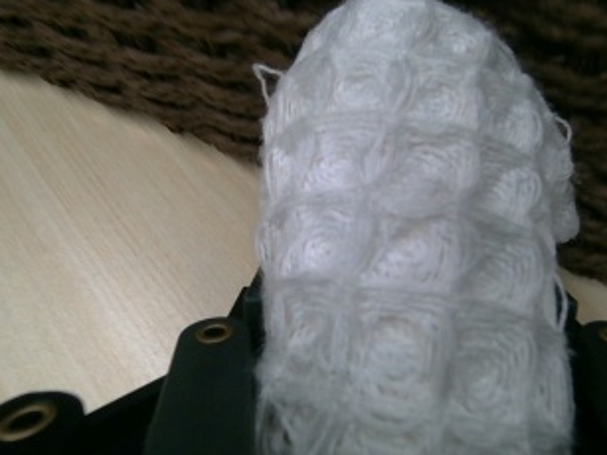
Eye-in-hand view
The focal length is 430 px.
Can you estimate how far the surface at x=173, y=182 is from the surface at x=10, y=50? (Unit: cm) approx. 7 centimetres
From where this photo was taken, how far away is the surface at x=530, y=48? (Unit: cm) approx. 7 centimetres
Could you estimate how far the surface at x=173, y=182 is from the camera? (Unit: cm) approx. 15 centimetres
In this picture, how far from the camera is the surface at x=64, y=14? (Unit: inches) approx. 5 inches
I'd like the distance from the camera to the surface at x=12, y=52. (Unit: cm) approx. 15 centimetres
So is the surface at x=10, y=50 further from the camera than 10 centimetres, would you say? yes
